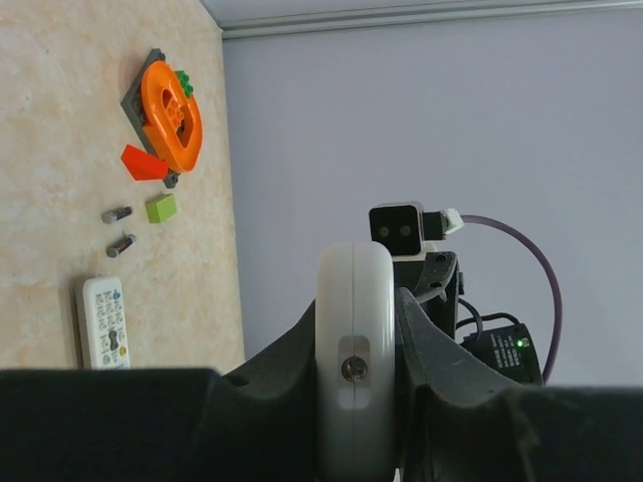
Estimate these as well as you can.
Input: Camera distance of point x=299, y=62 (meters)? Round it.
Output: 0.90 m
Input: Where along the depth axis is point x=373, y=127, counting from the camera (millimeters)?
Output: 886 mm
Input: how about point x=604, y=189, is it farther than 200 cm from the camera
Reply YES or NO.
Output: NO
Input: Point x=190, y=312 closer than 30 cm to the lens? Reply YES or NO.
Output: NO
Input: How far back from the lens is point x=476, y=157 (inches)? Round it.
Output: 34 in
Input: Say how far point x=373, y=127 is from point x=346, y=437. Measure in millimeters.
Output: 852 mm
